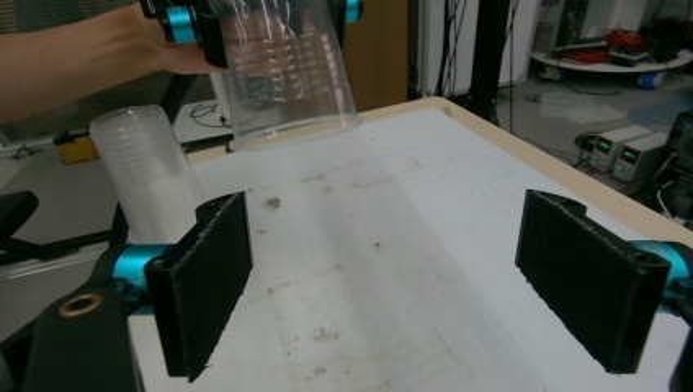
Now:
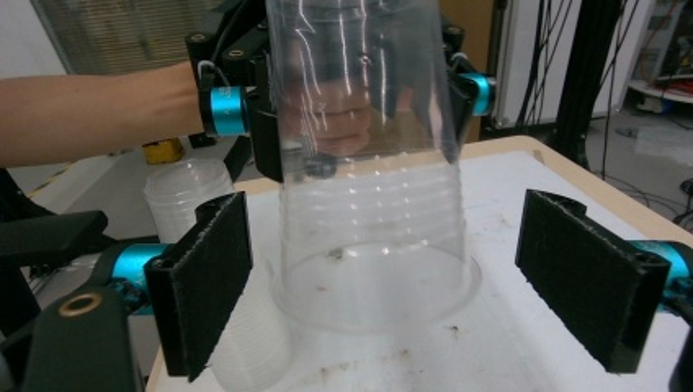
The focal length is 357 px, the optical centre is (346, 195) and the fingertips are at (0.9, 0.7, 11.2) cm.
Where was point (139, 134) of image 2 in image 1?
[75, 86]
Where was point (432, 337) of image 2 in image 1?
[359, 253]
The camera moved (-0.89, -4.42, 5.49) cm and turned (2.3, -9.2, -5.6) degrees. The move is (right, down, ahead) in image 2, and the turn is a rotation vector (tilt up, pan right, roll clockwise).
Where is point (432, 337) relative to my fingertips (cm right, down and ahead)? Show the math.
Match in image 1: (359, 253)
Lens distortion: small
Corrected for the turn = (359, 253) rotated by (-2.3, 9.2, 5.6) degrees = (411, 273)
Disparity in y = 273 − 337 = -64 px
Pixels from centre = 273 − 195 = 78 px
Depth = (focal length × move down − pixels from centre × move ahead) ÷ disparity = (357 × (-4.42) − 78 × 5.49) ÷ (-64) = (-1577.94 − 428.22) ÷ (-64) = -2006.16 ÷ (-64) = 31.3 cm
Right of the camera = (x − centre x) × depth ÷ focal length = (432 − 346) × 31.3 ÷ 357 = 7.5 cm
Down from the camera = (y − centre y) × depth ÷ focal length = (337 − 195) × 31.3 ÷ 357 = 12.4 cm
Offset = (right, down, depth) − fingertips = (7.5, 12.4, 31.3) − (0.9, 0.7, 11.2) = (6.6, 11.7, 20.1) cm
Would the fingertips close on that exact spot? no
